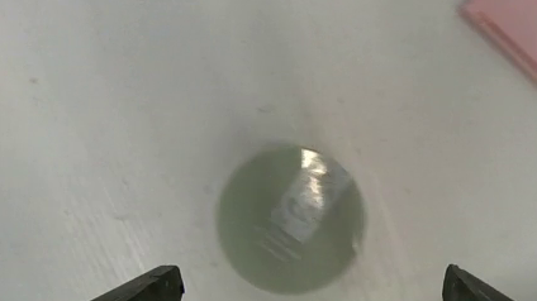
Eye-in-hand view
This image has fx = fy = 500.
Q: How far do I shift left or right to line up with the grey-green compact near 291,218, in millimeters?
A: 14 millimeters to the left
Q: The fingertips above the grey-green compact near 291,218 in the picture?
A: no
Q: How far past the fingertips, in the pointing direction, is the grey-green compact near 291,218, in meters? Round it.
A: 0.08 meters
